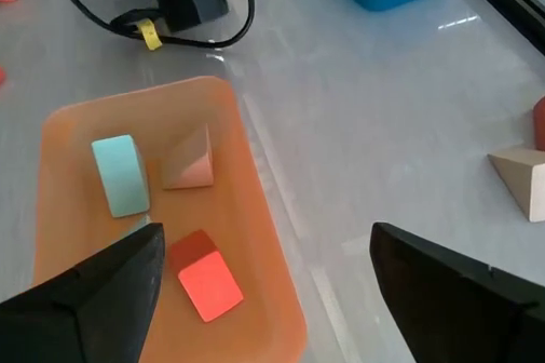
Prompt: The red block at pixel (x=194, y=257): lateral and vertical shift needed to align the TCP?
A. left by 3.3 centimetres, then down by 6.3 centimetres
B. right by 3.3 centimetres, then down by 6.3 centimetres
C. left by 3.3 centimetres, then up by 6.3 centimetres
D. right by 3.3 centimetres, then up by 6.3 centimetres
Response: A

Prompt: From the wrist camera, does the pale block at pixel (x=535, y=172) show up left or right of the gripper?
A. left
B. right
Response: B

Prompt: Sideways, where's the light-blue block at pixel (x=116, y=151) compared to the fingertips?
A. left by 9.3 centimetres
B. right by 9.3 centimetres
Response: A

Prompt: Forward distance along the tool axis, fingertips to the light-blue block at pixel (x=116, y=151)?
A. 8.5 centimetres
B. 14.4 centimetres
C. 24.5 centimetres
Response: B

Prompt: Tell me whether the jaws would still fall short of the pale block at pixel (x=535, y=172) once pushed 6 centimetres along their axis.
A. No
B. Yes
Response: B

